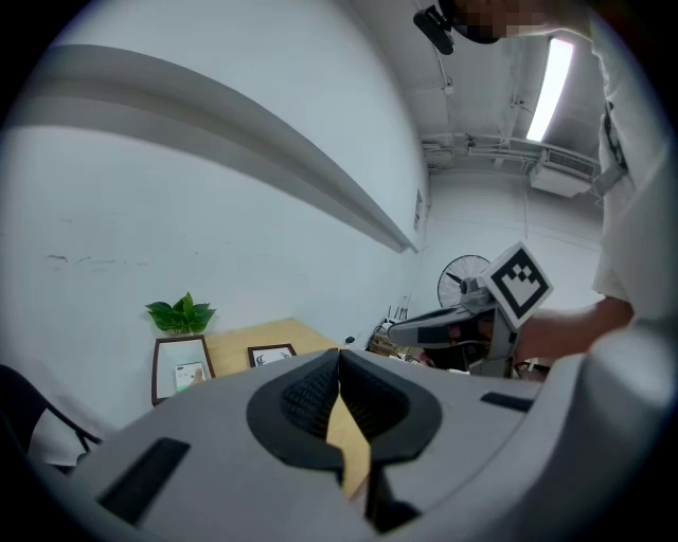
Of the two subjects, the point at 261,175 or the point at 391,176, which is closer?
the point at 261,175

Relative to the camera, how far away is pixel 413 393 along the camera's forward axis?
5.5cm

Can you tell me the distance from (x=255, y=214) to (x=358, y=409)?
2.161 ft

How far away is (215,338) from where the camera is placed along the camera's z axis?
470 millimetres

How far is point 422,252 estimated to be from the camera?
263.7 cm

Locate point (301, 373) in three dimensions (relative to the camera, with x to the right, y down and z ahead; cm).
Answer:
(-2.0, 5.5, 7.6)

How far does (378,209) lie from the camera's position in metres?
1.083

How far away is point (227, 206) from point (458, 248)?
302.7 centimetres

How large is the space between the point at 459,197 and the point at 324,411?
3.454 metres

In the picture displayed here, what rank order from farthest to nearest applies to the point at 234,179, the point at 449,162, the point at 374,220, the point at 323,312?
the point at 449,162 → the point at 374,220 → the point at 323,312 → the point at 234,179

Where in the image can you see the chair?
(17,408)

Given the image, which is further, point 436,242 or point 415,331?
point 436,242

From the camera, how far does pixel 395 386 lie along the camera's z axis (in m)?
0.062

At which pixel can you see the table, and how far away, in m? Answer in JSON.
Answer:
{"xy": [295, 332], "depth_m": 0.661}

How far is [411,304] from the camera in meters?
2.631

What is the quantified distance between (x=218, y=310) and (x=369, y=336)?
1.687m

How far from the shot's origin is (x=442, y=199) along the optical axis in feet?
8.248

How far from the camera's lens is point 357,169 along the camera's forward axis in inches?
29.64

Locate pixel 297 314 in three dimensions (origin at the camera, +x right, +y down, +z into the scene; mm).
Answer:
(-231, 240, 840)
